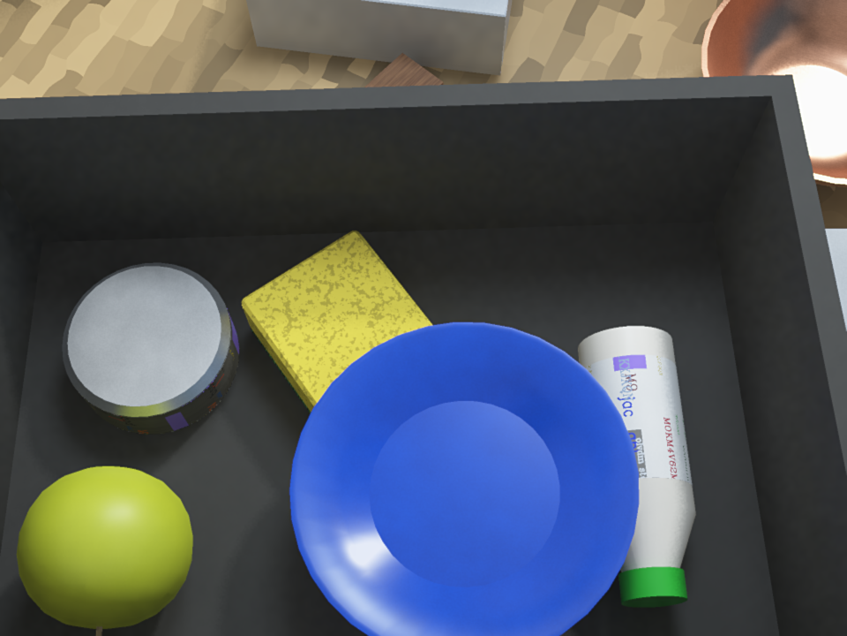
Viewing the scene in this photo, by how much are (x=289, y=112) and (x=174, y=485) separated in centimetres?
19.6

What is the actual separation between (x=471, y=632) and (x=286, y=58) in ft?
1.21

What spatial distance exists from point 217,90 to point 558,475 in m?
0.32

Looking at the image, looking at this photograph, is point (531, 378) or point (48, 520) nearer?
point (48, 520)

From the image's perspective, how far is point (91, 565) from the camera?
456 millimetres

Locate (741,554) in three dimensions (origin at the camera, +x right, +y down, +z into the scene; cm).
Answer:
(15.6, 11.6, 52.8)

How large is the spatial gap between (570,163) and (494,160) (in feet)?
0.13

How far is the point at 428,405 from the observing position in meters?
0.52

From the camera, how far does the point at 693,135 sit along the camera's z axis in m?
0.53

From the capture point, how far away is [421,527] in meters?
0.49

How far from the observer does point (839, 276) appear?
558mm

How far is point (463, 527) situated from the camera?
1.616ft

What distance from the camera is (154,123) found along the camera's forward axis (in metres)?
0.51

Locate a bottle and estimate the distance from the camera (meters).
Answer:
(658, 453), 0.501 meters

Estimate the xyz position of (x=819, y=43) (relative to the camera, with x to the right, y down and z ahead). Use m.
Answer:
(0.238, -0.165, 0.650)

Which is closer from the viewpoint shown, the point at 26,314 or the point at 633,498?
the point at 633,498

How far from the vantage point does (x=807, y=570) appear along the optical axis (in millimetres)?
471

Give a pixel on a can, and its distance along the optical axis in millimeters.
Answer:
(151, 348), 539 millimeters

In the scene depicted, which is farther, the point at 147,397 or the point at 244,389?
the point at 244,389
